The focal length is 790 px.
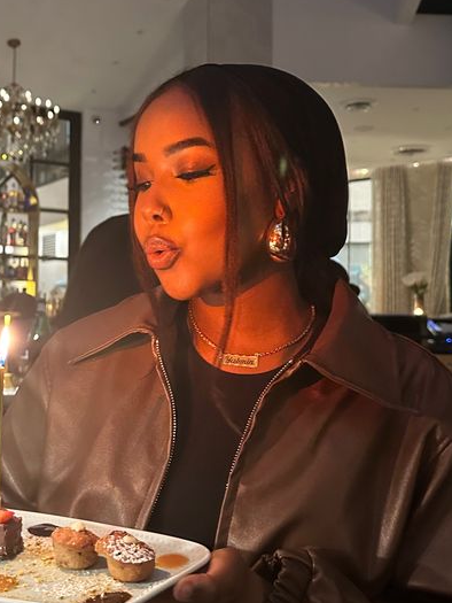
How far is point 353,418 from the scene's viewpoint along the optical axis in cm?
78

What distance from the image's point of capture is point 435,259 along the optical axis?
13083 millimetres

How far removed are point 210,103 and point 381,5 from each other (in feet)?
22.1

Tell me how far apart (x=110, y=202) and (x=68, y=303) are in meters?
8.53

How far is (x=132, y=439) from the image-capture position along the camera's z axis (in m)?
0.84

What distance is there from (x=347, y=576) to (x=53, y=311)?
608 cm

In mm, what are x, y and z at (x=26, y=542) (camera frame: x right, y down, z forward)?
(-184, 222, 730)

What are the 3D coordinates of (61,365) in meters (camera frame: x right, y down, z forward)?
(-0.19, 0.07, 0.90)

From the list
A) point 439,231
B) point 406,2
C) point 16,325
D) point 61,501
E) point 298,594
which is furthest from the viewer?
point 439,231

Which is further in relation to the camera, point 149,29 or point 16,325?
point 149,29

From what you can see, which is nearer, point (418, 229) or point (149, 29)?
point (149, 29)

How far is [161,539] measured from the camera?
2.35 ft

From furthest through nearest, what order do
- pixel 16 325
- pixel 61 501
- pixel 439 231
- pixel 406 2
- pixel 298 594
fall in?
pixel 439 231, pixel 406 2, pixel 16 325, pixel 61 501, pixel 298 594

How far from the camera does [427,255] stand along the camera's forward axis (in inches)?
520

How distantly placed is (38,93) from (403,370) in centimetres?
895

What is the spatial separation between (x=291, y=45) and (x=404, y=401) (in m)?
6.23

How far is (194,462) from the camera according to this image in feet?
2.70

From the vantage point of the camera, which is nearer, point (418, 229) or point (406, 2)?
point (406, 2)

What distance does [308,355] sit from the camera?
78 cm

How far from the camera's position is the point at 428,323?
9619 mm

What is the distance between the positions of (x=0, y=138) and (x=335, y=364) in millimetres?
7086

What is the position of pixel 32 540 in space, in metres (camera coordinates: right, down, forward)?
(-0.18, 0.22, 0.73)

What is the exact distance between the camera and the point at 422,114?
328 inches
